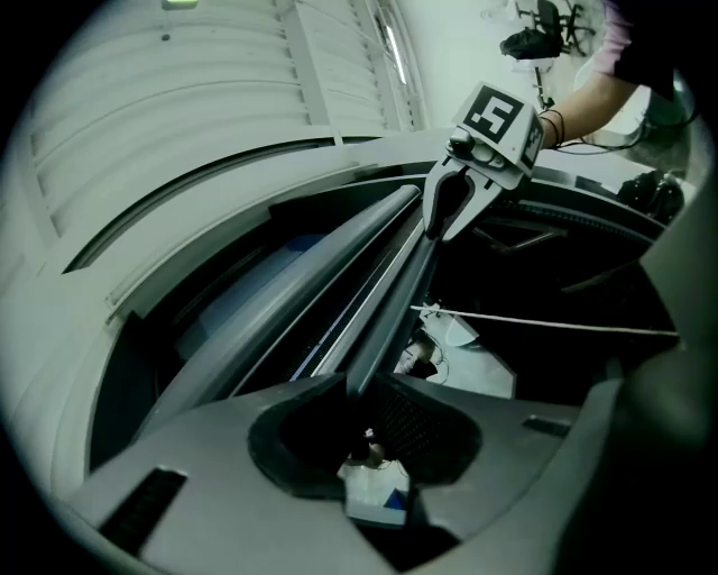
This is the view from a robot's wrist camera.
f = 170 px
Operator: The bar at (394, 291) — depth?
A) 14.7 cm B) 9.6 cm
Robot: A) 14.7 cm
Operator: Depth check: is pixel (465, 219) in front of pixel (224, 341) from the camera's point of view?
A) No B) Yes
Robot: A) No
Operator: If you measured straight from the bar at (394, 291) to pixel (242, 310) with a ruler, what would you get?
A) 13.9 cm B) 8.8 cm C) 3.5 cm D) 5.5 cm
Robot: A) 13.9 cm
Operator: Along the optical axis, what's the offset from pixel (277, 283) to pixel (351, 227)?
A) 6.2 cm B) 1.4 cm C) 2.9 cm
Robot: A) 6.2 cm
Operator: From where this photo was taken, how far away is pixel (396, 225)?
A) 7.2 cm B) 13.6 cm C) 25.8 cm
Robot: C) 25.8 cm
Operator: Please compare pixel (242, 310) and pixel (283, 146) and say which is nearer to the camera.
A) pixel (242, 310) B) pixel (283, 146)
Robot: A) pixel (242, 310)
